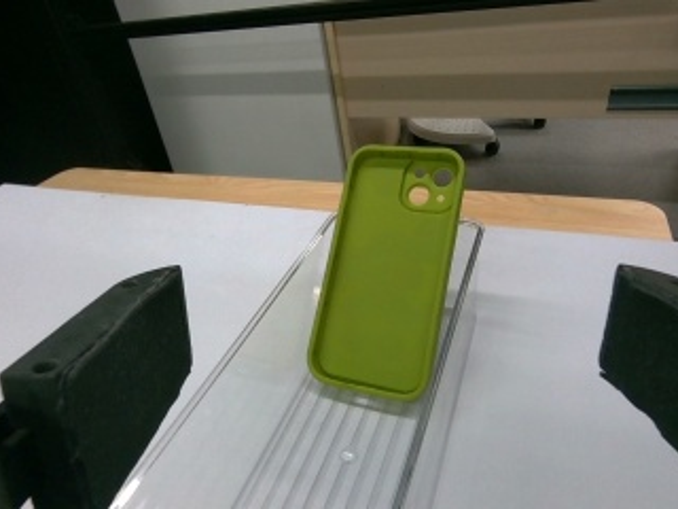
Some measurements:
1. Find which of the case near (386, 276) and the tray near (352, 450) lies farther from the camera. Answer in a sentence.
Measured from the camera, the farther of the case near (386, 276) and the tray near (352, 450) is the case.
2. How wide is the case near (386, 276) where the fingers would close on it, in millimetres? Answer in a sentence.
Width-wise, the case near (386, 276) comes in at 76 mm.
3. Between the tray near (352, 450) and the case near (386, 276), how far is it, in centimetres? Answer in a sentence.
The straight-line distance between the case near (386, 276) and the tray near (352, 450) is 10.1 cm.
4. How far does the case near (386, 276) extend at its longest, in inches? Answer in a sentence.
The actual length of the case near (386, 276) is close to 6.1 in.
